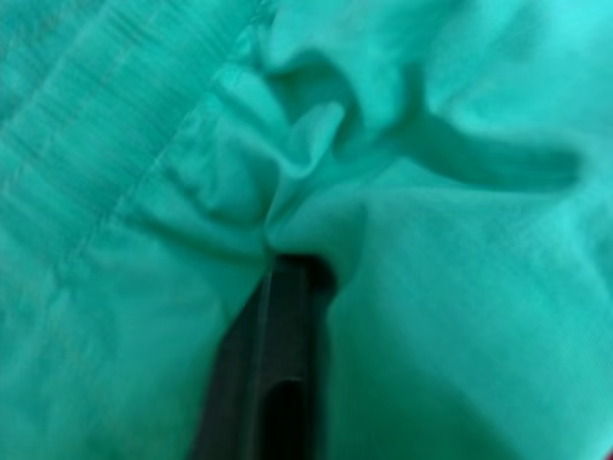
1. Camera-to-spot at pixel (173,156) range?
Approx. 84 mm.
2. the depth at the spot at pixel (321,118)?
Approx. 81 mm.
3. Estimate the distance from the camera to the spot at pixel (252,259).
Approx. 83 mm.
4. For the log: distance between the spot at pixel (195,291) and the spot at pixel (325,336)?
Approx. 33 mm.
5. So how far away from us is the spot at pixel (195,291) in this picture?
Approx. 83 mm.
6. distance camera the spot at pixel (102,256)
Approx. 82 mm.
